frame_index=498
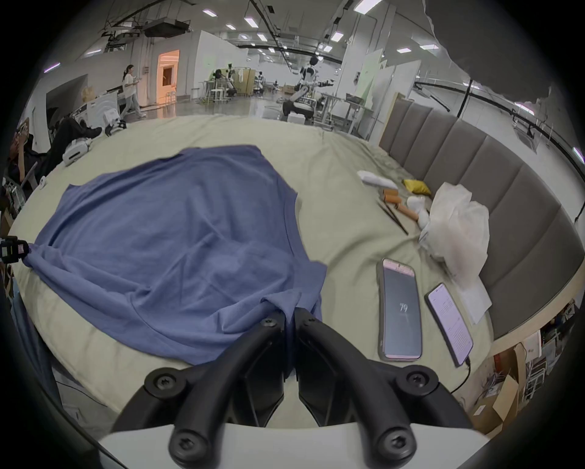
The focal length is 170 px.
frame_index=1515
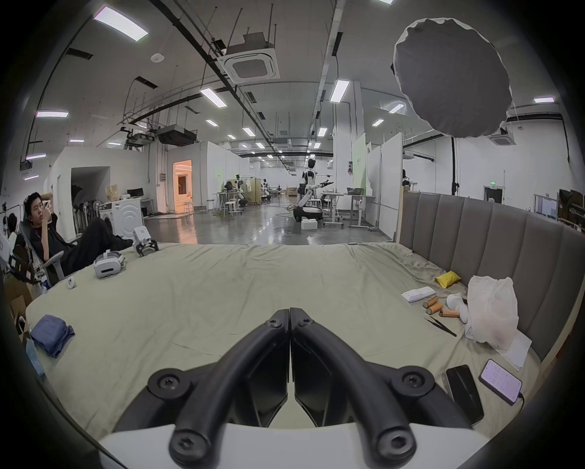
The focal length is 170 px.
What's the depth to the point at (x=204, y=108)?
~5084 mm.

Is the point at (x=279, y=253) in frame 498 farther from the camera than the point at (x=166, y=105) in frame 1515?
No.

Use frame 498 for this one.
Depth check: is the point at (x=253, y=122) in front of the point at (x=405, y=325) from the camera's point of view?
No.

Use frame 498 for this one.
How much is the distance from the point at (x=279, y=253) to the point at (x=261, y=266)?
~33 mm.

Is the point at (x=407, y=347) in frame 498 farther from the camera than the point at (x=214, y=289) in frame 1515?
No.

